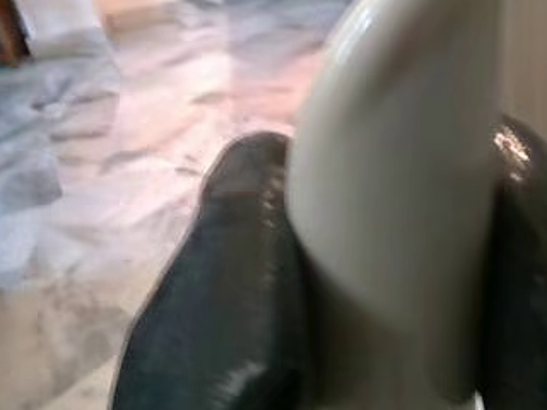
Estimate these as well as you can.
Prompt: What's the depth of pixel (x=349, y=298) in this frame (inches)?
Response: Pixel (x=349, y=298) sits about 2.8in away.

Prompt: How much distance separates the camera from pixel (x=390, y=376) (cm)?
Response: Close to 7.7cm.

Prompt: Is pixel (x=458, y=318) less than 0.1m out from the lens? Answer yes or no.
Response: Yes.

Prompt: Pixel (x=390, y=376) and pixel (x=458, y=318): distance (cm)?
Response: It comes to 1.1cm.

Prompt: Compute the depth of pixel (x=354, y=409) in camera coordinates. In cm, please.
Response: Depth: 8.1cm.

